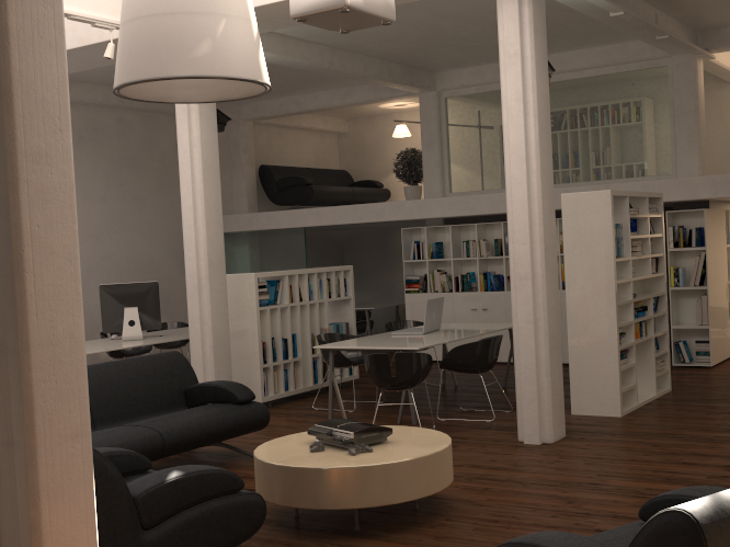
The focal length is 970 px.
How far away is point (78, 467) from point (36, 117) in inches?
71.2

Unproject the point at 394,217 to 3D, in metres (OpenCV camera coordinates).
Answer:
(0.53, -1.01, 17.59)

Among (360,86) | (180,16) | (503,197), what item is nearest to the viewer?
(180,16)

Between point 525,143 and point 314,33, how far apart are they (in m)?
5.23

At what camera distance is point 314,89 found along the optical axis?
1915 cm

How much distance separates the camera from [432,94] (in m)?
18.0

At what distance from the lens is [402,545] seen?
7.05 m

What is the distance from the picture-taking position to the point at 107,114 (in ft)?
59.5

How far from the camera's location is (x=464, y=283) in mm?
17408

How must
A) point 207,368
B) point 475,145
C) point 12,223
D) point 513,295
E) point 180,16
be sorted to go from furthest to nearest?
point 475,145
point 207,368
point 513,295
point 180,16
point 12,223

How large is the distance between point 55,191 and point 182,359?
6.13 metres

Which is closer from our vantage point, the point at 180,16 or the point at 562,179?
the point at 180,16

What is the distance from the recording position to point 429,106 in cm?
1809

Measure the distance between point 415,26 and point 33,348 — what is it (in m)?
10.3

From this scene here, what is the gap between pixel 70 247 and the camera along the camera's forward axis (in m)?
5.13

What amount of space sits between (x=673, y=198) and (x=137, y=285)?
8.33 meters

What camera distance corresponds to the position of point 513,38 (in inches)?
398

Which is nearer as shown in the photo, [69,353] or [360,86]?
[69,353]

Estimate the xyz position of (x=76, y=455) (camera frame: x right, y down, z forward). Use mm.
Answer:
(-1500, 947, 5115)

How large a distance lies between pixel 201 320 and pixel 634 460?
6.09 metres

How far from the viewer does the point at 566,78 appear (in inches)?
656

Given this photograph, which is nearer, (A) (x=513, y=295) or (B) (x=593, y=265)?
(A) (x=513, y=295)

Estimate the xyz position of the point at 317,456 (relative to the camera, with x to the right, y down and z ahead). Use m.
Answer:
(-0.37, 1.43, 7.58)
